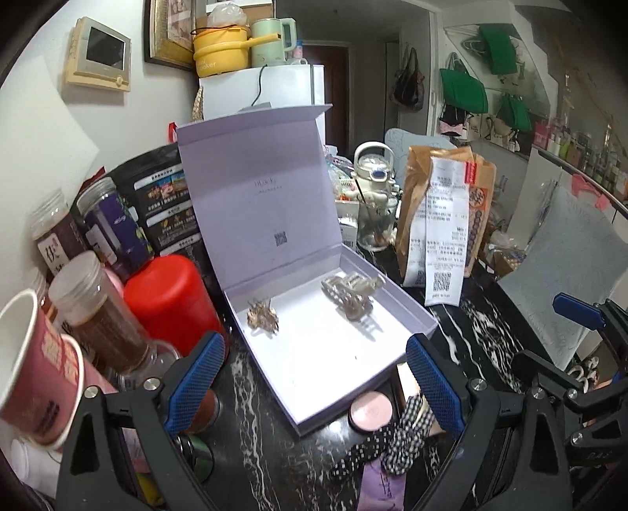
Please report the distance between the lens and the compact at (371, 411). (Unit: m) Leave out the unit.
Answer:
0.238
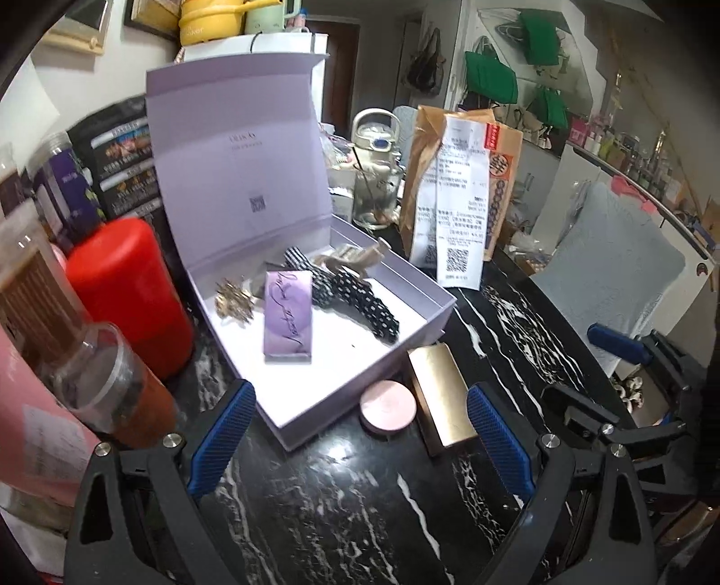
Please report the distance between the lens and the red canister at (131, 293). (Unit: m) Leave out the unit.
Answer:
0.167
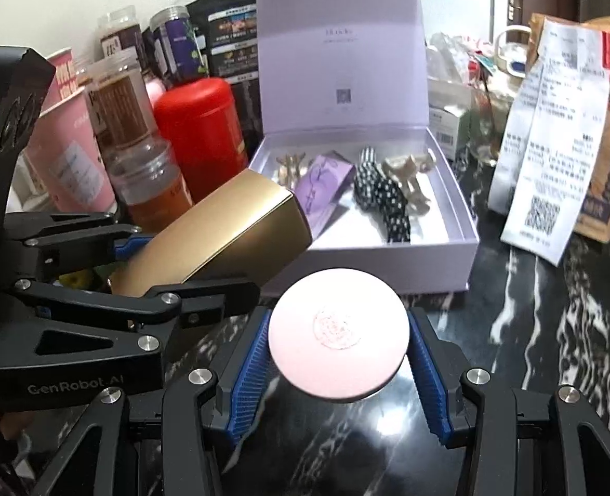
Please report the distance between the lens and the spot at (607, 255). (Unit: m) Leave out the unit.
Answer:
0.244
